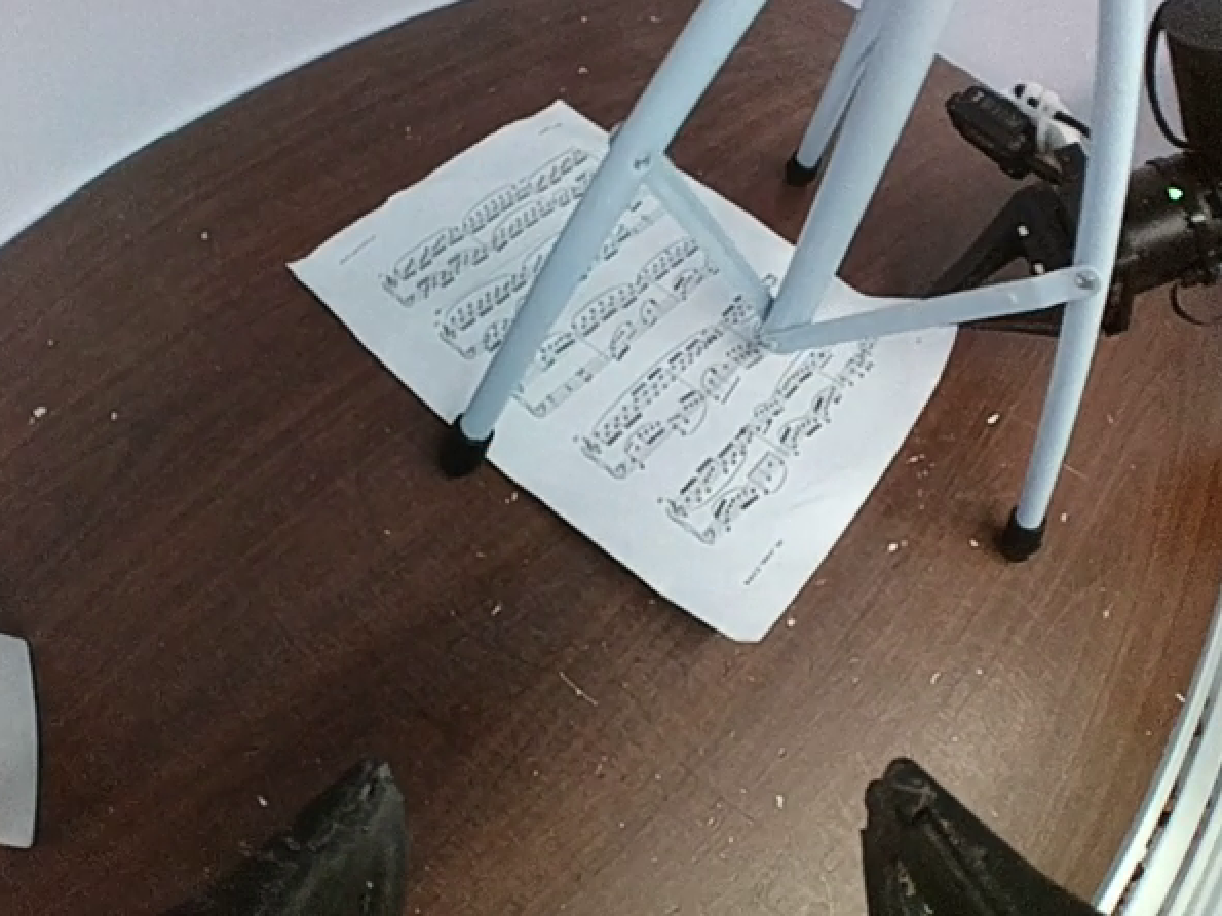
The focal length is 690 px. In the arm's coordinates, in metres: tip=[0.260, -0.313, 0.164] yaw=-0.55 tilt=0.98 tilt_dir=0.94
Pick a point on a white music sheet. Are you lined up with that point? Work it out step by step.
White music sheet: pixel (713, 459)
Where the gripper would land if lowered straight down: (585, 814)
Error right in the picture: about 0.052 m
Error up in the picture: about 0.149 m
Picture right, in the arm's axes = (cos(yaw), sin(yaw)) = (cos(-0.55), sin(-0.55)) = (0.853, -0.523)
Picture up, in the arm's axes = (-sin(yaw), cos(yaw)) = (0.523, 0.853)
Move = error right * picture right + error up * picture up = 0.052 * (0.853, -0.523) + 0.149 * (0.523, 0.853) = (0.122, 0.100) m
New position = tip + move = (0.260, -0.313) + (0.122, 0.100) = (0.382, -0.213) m
Length of the move = sqrt(0.122^2 + 0.100^2) = 0.158 m
Lined up (within 0.02 m)? 0.158 >= 0.02, so no
